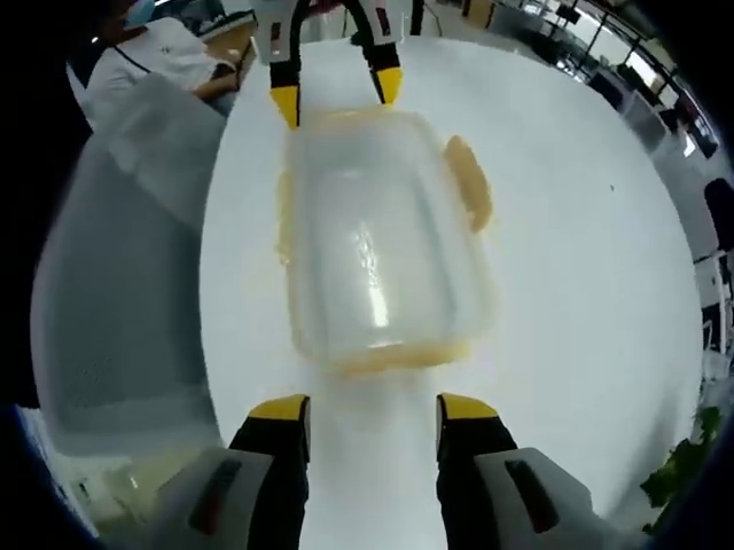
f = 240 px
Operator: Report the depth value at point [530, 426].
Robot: It's 6.4 inches away.
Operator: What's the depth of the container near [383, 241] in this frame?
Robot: It's about 8.1 inches away.
